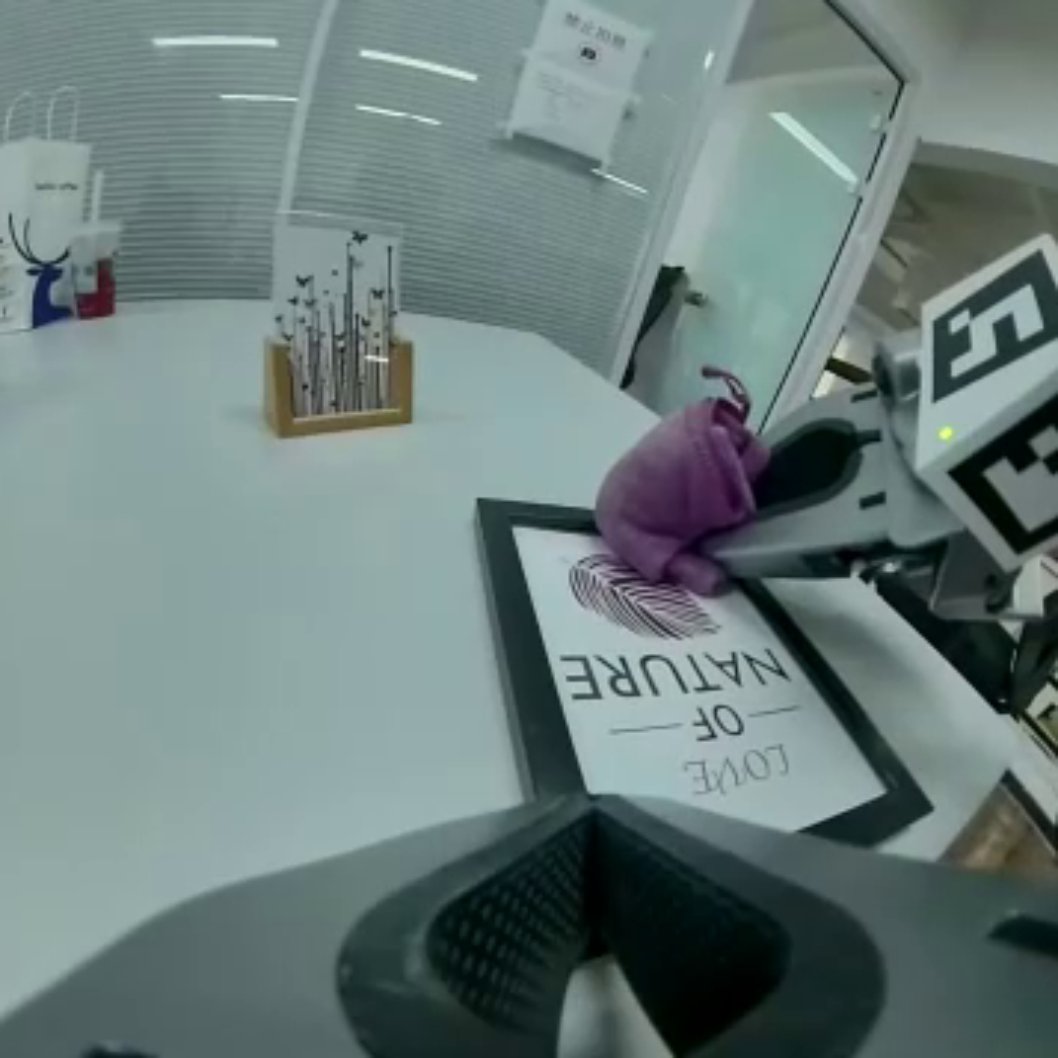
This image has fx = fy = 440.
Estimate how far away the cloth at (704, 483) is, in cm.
21.4
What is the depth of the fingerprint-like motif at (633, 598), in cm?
20.6
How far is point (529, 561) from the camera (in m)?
0.21
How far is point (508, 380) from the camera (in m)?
0.49
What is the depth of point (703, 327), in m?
2.19
